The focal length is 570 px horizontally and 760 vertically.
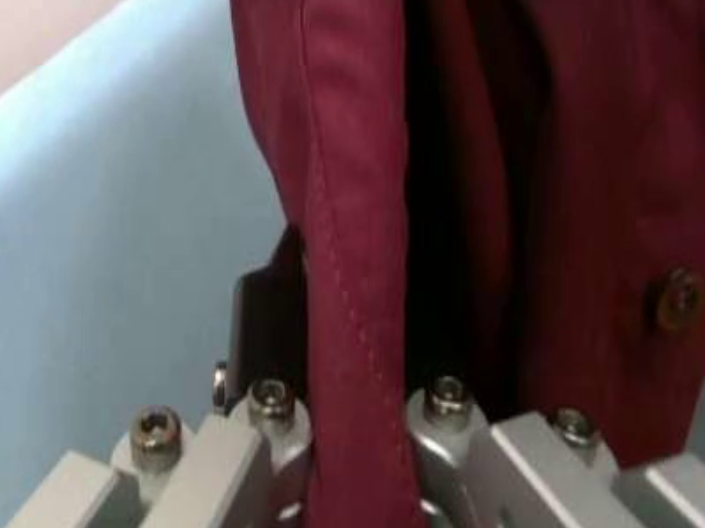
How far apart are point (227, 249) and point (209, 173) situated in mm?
81

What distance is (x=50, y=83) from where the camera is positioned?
0.55 meters

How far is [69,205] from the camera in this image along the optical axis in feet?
1.74

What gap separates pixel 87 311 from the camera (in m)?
0.56

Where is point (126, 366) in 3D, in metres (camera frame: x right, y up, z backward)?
(-0.254, -0.087, -0.612)

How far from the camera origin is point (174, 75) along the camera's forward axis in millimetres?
617

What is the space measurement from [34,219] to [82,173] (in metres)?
0.06

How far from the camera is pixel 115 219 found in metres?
0.57

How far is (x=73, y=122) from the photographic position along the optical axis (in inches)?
21.14

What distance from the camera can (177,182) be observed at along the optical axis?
638mm

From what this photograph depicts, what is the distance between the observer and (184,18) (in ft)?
2.08

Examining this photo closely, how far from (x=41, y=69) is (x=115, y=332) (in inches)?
8.83

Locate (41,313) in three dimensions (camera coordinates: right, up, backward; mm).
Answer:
(-303, -36, -517)

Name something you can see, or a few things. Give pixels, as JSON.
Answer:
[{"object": "shirt", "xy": [532, 105]}, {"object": "red fabric", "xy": [366, 442]}]

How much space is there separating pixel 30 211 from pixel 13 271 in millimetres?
45
